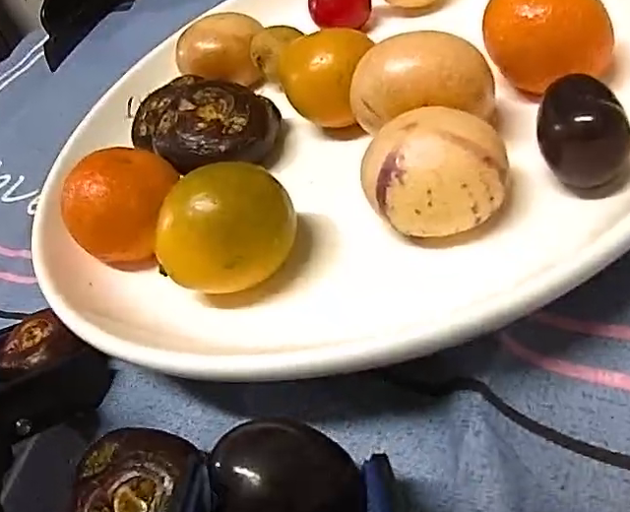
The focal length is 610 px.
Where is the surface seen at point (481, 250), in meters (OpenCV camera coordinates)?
(0.046, -0.002, 0.161)

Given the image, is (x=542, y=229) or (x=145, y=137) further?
(x=145, y=137)

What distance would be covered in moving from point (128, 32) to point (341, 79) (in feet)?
0.989

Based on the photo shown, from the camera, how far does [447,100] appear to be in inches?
6.73

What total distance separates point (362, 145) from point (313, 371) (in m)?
0.114

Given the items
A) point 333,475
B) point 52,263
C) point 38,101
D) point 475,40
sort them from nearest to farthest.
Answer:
point 333,475
point 52,263
point 475,40
point 38,101

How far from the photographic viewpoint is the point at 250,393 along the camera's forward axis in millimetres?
166

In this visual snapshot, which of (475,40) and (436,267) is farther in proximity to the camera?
(475,40)

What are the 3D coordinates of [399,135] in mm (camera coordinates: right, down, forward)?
(23, -32, 159)

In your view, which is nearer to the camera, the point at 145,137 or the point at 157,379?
the point at 157,379

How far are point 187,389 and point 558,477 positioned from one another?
0.361 feet

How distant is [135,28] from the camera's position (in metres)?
0.435

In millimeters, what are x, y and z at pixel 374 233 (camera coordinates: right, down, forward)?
(18, -7, 183)

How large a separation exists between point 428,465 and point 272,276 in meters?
0.079

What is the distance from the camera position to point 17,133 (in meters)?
0.392

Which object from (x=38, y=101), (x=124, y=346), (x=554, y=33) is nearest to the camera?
(x=124, y=346)

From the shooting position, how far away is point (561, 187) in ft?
0.541

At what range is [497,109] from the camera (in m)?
0.199

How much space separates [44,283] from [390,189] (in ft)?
0.366

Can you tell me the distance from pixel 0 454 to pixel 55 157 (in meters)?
0.227

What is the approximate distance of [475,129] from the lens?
0.155 meters

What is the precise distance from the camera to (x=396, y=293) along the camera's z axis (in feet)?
0.535

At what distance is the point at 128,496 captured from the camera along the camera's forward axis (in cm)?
12.2
